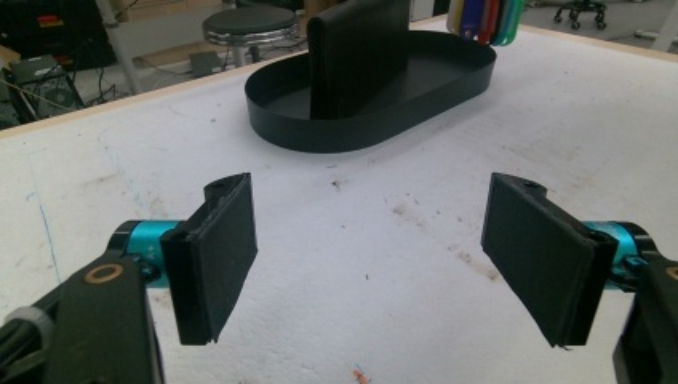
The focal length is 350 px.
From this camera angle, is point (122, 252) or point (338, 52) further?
point (338, 52)

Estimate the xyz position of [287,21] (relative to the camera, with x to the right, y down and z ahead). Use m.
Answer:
(-0.167, -0.546, 1.108)

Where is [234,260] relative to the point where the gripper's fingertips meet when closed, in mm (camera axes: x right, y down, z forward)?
(-36, 10, -26)

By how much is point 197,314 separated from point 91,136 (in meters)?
0.32

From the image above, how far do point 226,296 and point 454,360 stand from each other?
11.8 centimetres

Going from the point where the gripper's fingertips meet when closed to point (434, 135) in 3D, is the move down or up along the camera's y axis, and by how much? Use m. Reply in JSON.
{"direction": "up", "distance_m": 0.058}

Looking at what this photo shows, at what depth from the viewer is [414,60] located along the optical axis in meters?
0.46

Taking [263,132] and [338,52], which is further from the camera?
[263,132]

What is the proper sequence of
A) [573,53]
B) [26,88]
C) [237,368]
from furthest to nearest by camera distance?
[26,88], [573,53], [237,368]

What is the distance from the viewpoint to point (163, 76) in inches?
83.66

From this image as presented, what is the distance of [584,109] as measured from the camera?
34.1cm

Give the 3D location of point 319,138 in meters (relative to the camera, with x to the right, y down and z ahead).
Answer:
(-0.016, -0.043, 0.276)

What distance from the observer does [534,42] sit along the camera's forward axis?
514 millimetres

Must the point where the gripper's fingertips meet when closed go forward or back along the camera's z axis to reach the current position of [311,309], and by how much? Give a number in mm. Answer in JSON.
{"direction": "forward", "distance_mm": 62}

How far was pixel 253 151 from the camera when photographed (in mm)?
291

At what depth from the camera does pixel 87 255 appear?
8.08 inches

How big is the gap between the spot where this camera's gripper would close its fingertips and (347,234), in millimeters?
104

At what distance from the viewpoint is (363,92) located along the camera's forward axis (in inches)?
13.43

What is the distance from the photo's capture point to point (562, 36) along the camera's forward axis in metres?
0.54

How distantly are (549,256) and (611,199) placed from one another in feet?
0.69

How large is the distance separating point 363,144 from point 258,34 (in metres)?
0.92

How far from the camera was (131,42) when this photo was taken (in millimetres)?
1503

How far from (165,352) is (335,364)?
78mm

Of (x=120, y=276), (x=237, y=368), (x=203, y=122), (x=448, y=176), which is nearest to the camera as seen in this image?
(x=120, y=276)

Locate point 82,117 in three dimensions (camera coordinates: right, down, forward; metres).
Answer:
(-0.260, -0.075, 0.348)

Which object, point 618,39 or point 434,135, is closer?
point 434,135

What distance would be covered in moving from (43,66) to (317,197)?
1690 mm
